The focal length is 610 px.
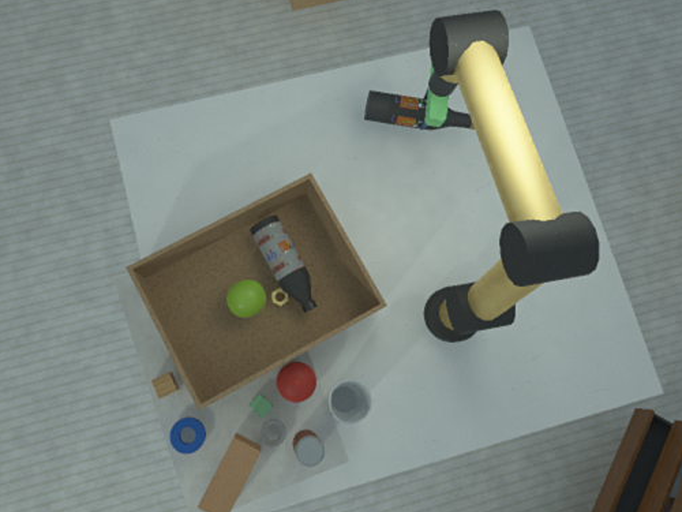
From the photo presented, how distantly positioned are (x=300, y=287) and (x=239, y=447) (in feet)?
1.062

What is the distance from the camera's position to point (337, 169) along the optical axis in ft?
4.361

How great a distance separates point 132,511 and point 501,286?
4.735 ft

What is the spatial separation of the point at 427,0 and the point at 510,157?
1.623m

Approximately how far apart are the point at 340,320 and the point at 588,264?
0.572 metres

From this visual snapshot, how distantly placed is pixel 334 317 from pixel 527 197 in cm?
54.6

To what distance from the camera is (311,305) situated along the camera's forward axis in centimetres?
121.3

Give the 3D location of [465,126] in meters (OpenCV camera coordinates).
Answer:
(0.253, -0.264, 1.250)

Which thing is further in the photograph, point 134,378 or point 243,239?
point 134,378

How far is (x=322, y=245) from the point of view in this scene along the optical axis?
1290 mm

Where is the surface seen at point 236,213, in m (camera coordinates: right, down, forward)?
(-0.202, -0.082, 1.162)

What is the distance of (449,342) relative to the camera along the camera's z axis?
127.0 centimetres

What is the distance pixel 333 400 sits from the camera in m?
1.231

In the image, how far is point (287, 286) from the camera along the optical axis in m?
1.206

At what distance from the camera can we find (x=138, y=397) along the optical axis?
1879 mm

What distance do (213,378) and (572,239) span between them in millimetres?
742

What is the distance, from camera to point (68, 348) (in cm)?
188.1

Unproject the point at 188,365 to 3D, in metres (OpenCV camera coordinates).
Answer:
(-0.308, 0.221, 1.211)

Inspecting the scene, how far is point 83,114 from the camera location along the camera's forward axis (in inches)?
79.90
